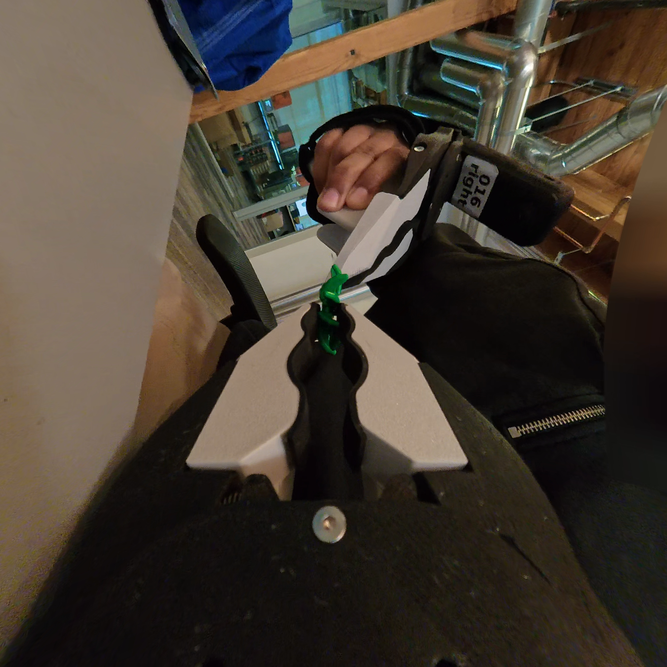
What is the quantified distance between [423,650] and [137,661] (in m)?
0.038

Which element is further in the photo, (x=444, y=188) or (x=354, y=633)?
(x=444, y=188)

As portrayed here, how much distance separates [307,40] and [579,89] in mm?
4524

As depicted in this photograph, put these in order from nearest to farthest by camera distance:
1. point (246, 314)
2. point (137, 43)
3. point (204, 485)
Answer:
point (204, 485) < point (137, 43) < point (246, 314)

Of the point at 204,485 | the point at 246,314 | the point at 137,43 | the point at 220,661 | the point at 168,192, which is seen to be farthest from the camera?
the point at 246,314

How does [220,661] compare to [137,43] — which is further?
[137,43]

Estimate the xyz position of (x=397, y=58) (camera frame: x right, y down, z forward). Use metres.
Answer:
(0.735, -3.152, 3.208)

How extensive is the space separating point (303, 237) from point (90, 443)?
3.301 m

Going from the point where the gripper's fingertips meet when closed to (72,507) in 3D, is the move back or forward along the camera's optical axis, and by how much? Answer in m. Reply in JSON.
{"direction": "back", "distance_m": 0.095}

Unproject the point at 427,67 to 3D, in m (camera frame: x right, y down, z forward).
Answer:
(1.031, -2.903, 3.059)

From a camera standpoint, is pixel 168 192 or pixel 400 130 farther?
pixel 400 130

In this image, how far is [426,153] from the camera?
164 mm

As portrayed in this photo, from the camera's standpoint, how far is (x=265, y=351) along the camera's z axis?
3.89 inches

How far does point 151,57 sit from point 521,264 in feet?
1.224

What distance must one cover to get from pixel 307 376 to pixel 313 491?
8.4cm

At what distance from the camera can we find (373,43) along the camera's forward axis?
2.098m

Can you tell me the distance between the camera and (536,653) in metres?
0.038

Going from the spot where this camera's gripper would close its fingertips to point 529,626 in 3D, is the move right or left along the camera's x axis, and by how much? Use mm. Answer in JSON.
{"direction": "right", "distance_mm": 28}

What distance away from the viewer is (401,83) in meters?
3.236

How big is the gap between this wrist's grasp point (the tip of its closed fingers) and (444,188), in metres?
0.140

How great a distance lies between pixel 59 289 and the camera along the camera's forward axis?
72 mm

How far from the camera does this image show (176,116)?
0.759 ft

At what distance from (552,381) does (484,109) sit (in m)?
2.886

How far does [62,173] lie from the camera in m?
0.087

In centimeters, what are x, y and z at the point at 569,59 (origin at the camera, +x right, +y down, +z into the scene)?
(203.4, -236.4, 241.5)

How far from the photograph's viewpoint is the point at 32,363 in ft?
0.197

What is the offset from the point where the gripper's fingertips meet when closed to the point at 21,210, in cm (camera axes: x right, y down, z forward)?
(-7.7, -1.6, -8.3)
